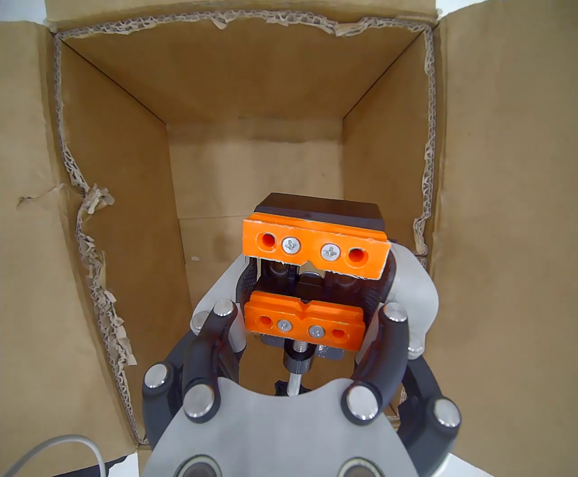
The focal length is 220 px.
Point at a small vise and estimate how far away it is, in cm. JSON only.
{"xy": [316, 246], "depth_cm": 8.3}
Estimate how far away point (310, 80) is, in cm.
17.9
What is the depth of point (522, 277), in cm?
11.3
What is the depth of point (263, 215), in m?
0.091
